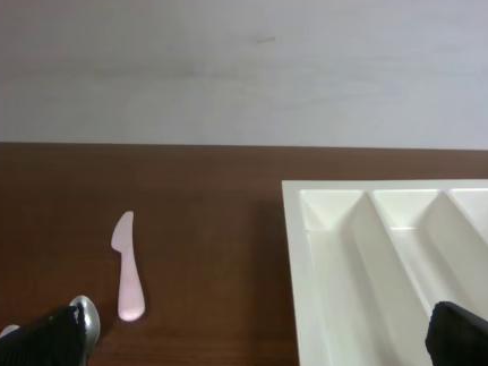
- sideways offset of the pale plastic utensil @ x=133, y=306 from fingertips: 10.5 centimeters to the left
- the pale plastic utensil @ x=133, y=306 forward distance from tips along the tool axis: 16.4 centimeters
